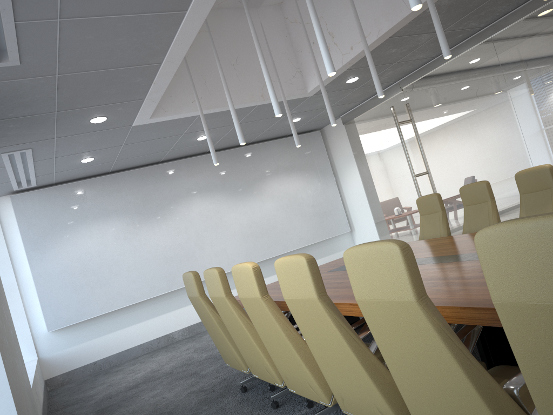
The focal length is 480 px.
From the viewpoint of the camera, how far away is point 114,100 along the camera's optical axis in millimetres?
5477

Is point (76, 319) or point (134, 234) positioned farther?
point (134, 234)

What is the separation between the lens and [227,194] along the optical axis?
10052 mm

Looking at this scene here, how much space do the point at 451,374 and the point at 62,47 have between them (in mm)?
3725

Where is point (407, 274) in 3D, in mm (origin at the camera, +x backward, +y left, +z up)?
(-1949, -535, -271)

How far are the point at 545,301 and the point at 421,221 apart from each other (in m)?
5.42

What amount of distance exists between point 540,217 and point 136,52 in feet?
13.0

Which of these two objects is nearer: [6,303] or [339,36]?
[6,303]

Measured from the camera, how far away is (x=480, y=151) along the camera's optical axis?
7711mm

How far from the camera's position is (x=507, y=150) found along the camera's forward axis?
7.28 m

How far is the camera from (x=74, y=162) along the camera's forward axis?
301 inches

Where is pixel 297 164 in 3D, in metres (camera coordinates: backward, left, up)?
(-10.88, -0.47, 0.98)

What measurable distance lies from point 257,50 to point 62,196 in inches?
220

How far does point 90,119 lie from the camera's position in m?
5.86

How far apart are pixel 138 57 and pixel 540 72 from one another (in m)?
5.34

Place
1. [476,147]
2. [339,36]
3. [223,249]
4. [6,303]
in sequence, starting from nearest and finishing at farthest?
1. [6,303]
2. [339,36]
3. [476,147]
4. [223,249]

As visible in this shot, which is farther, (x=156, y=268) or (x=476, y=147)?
(x=156, y=268)

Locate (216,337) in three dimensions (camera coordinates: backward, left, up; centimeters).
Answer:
(-503, 63, -136)

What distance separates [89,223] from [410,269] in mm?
7938

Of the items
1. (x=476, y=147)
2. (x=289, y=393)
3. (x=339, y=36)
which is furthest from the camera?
(x=476, y=147)

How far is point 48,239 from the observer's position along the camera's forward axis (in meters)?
8.48

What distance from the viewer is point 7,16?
10.7 ft

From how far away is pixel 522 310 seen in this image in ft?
4.96
